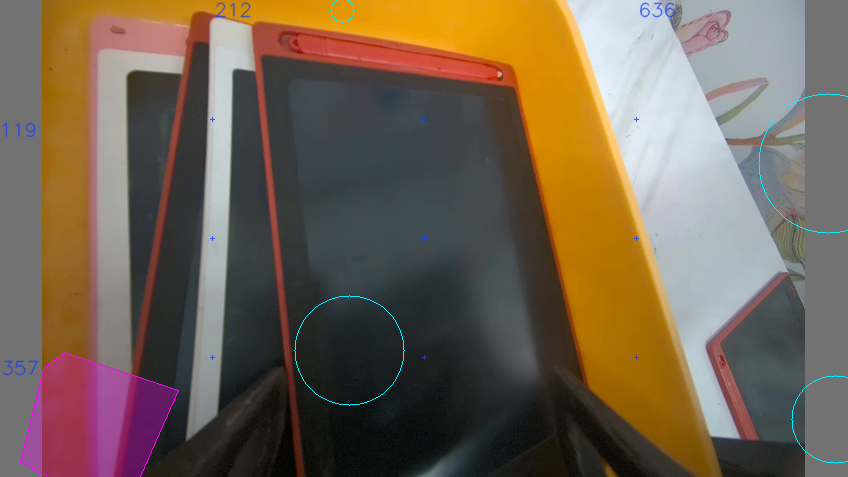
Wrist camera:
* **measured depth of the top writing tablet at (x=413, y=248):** 12.4 cm
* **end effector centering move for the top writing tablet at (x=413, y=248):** left 0.3 cm; up 2.6 cm
